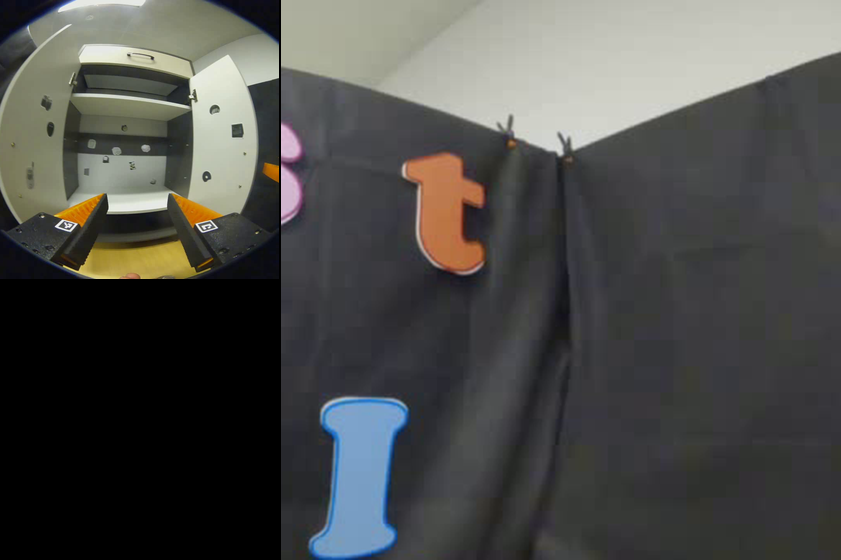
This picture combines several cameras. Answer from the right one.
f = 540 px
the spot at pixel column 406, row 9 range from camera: 61.5 in
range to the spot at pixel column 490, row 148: 42.0 in
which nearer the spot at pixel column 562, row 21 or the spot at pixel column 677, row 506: The spot at pixel column 677, row 506
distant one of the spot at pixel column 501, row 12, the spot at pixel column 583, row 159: The spot at pixel column 501, row 12
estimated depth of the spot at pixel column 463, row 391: 34.0 in
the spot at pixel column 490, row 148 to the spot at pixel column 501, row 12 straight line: 30.3 in
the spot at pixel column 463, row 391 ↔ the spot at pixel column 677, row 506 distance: 16.7 in
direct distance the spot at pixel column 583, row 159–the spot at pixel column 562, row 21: 21.6 in
